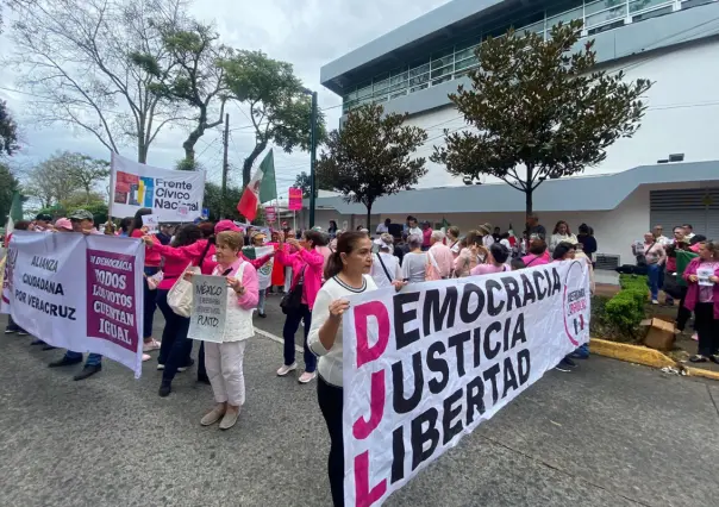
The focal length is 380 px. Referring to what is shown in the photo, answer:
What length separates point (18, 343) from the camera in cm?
543

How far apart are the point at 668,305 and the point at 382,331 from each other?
9.39 metres

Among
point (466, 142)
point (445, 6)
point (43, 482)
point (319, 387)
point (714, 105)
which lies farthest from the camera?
point (445, 6)

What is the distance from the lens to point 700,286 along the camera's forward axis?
16.8ft

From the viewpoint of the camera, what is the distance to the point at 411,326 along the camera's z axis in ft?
7.53

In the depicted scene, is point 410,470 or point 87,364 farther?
point 87,364

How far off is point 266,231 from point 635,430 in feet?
31.0

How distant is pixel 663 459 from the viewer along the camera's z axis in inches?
117

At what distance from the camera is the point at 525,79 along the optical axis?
759cm

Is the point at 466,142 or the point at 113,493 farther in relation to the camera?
the point at 466,142

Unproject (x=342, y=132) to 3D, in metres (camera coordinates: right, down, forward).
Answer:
(-0.67, -4.66, 14.76)

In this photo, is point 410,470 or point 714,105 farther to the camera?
point 714,105

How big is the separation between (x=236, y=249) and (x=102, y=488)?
1.89 meters

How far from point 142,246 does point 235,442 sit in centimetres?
191

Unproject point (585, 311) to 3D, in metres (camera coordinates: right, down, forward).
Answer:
(2.74, 0.70, 4.65)

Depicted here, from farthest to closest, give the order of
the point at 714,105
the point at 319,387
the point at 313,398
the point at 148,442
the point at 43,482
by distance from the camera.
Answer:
1. the point at 714,105
2. the point at 313,398
3. the point at 148,442
4. the point at 43,482
5. the point at 319,387

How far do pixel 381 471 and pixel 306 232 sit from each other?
3055 millimetres

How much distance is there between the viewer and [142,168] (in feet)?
22.9

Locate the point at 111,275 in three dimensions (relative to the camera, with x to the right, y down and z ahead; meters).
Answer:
(-2.46, 0.22, 3.79)

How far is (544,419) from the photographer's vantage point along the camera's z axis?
11.7 feet

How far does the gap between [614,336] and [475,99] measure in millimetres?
5302

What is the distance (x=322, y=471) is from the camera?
2.72 meters

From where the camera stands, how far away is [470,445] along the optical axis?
3113 mm
